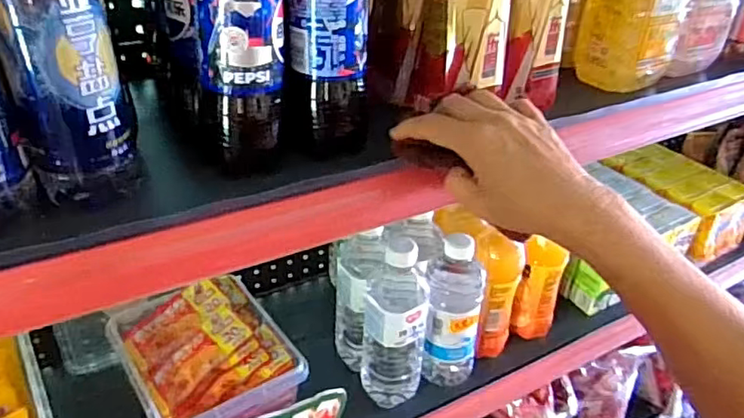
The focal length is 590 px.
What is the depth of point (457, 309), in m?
0.651
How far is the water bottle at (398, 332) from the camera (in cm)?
65.0
